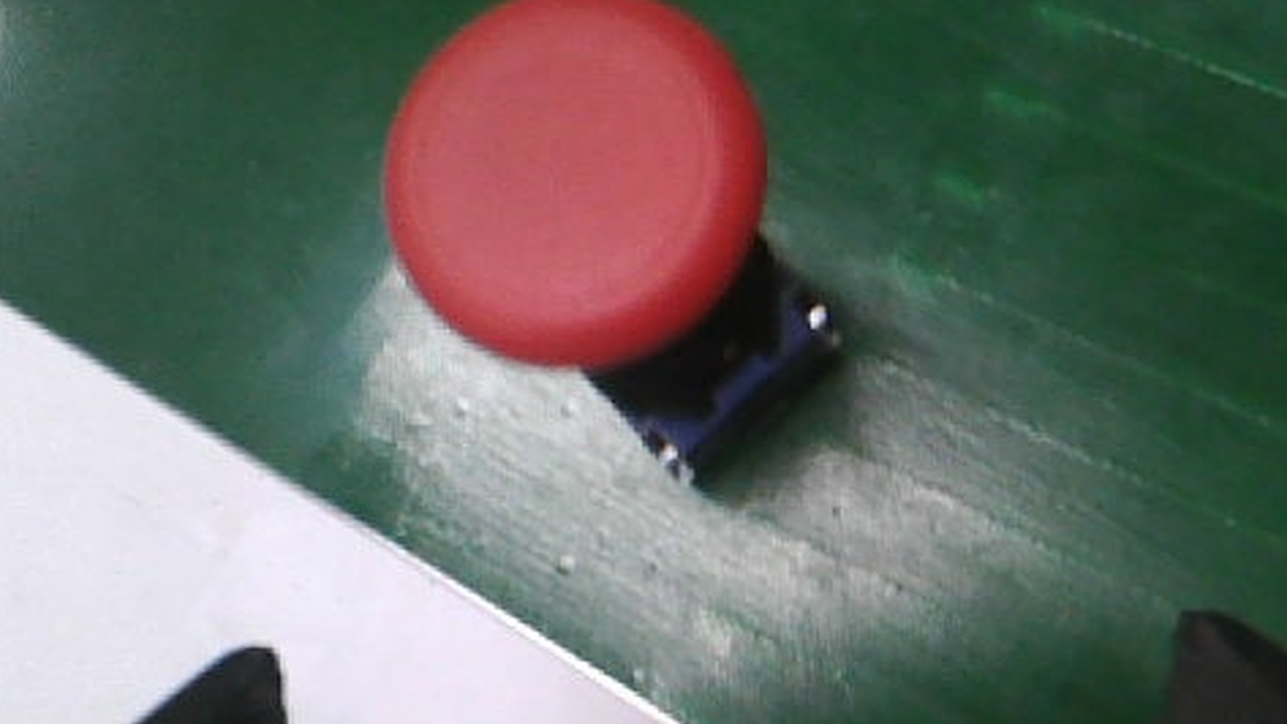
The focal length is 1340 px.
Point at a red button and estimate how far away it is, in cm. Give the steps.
Pixel: (575, 156)
Edge pixels: (490, 347), (661, 4)
Apparent size = √((661 - 490)² + (347 - 4)²) = 383 px
Actual size ≈ 3.6 cm
Distance = focal length · actual size / apparent size = 1340 · 3.6 / 383 = 12.6 cm
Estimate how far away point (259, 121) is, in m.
0.217
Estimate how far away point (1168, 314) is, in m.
0.193
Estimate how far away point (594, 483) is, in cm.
19.9
